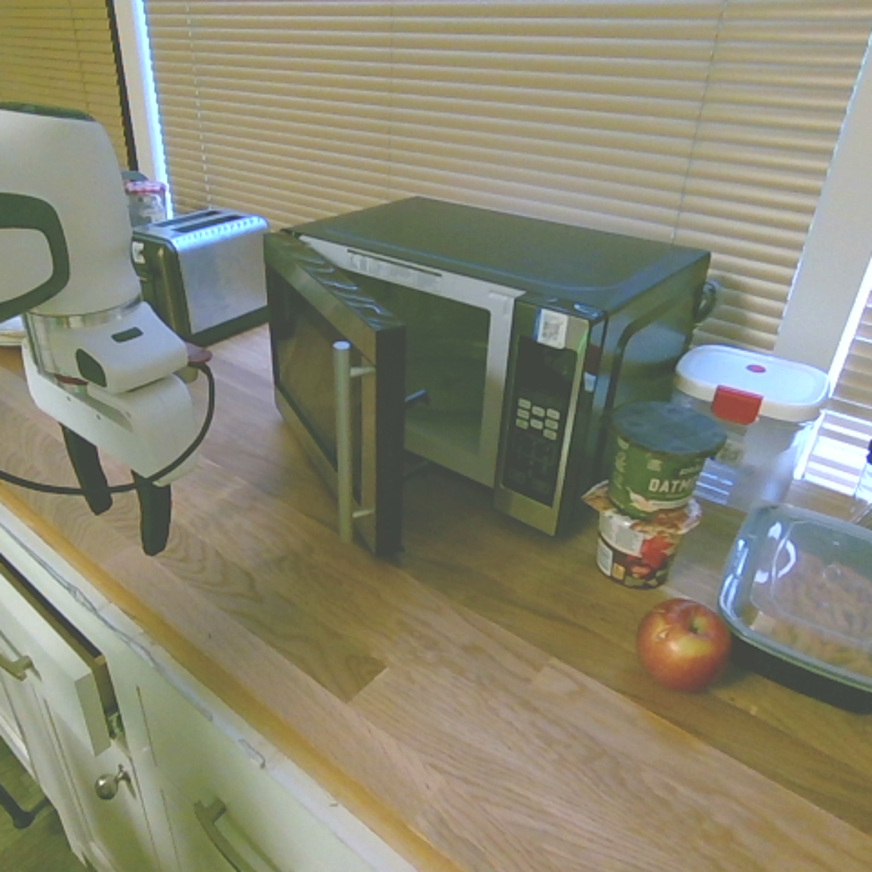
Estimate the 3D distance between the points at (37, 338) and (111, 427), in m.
0.082
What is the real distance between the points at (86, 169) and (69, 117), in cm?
3.2
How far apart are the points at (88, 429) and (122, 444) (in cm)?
5.2
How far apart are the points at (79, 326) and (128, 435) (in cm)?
8.5
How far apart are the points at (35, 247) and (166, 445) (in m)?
0.156
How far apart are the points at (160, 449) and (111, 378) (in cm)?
6.2
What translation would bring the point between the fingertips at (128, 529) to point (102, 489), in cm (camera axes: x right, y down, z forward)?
-2.8, -3.5, 1.3
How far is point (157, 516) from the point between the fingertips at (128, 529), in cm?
6.8
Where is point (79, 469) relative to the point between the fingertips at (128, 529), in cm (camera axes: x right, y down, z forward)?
-4.2, -5.4, -0.4
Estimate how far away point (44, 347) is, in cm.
51.6
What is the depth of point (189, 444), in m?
0.536
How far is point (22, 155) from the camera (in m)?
0.441
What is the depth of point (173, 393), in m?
0.519
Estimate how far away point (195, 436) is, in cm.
53.8
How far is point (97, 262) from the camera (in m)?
0.494
